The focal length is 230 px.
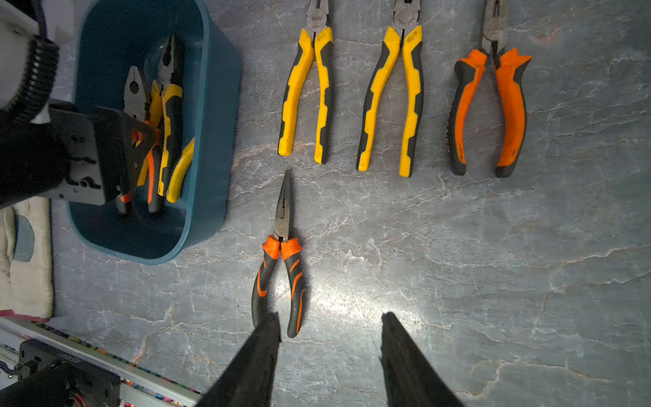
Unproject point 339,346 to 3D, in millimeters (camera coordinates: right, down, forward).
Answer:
(13, 145, 239)

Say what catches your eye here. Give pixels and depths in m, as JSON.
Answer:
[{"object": "pliers", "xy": [298, 88], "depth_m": 0.236}, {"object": "storage box", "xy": [215, 122], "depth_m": 0.222}]

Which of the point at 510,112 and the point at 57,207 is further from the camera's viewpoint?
the point at 57,207

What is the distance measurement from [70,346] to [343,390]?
1.355 feet

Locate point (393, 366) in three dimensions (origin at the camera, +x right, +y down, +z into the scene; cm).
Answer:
(2.3, 5.4, 7.9)

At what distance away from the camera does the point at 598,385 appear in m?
0.187

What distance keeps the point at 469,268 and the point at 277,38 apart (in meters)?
0.294

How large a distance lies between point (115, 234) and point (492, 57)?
1.376 feet

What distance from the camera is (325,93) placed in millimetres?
222

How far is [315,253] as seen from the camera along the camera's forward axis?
245 millimetres

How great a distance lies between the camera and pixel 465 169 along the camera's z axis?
196 mm

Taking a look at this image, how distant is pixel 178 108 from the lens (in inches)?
10.70

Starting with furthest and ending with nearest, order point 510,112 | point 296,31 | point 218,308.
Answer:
point 218,308, point 296,31, point 510,112

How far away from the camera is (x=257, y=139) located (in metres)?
0.260

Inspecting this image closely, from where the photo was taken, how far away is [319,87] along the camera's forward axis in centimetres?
24.2

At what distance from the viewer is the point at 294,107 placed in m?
0.238

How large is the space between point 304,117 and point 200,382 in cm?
32.7

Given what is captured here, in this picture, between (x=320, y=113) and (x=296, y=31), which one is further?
(x=296, y=31)
